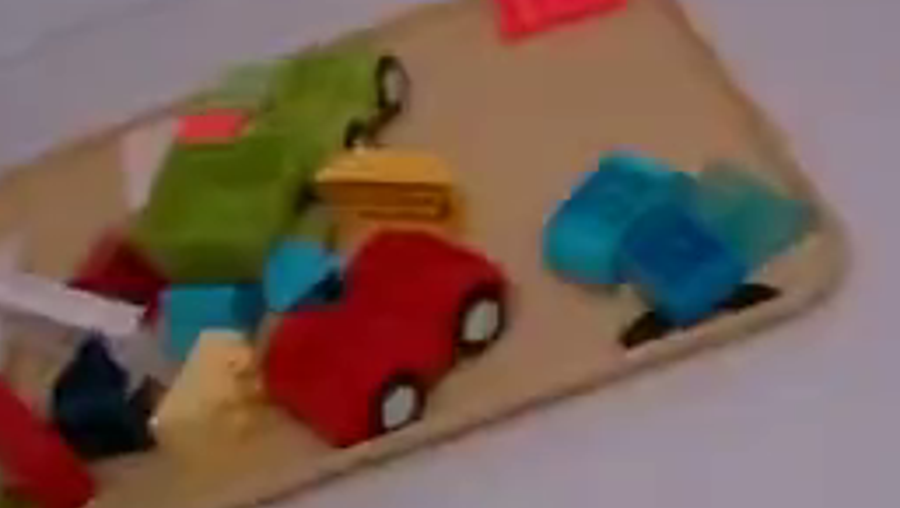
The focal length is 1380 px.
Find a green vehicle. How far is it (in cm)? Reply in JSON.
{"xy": [250, 173], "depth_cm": 60.5}
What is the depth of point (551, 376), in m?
0.51
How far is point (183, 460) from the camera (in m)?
0.54
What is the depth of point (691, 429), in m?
0.48
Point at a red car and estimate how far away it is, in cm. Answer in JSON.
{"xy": [386, 334], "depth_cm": 51.8}
